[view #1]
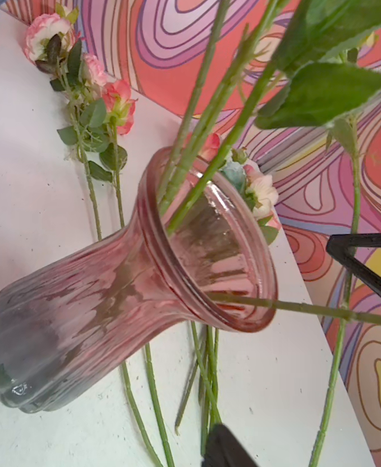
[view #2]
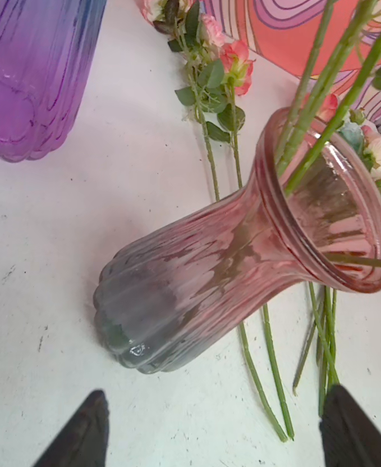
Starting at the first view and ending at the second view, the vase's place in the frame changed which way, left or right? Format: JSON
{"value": "right"}
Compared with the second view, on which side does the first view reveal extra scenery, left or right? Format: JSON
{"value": "right"}
